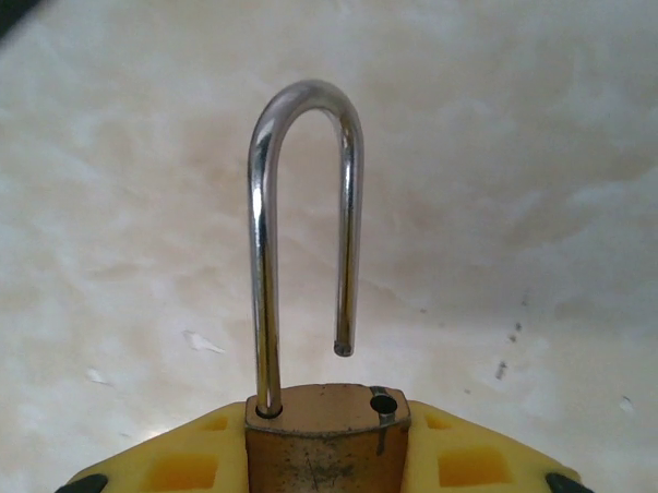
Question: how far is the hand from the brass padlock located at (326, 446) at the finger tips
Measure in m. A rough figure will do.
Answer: 0.02

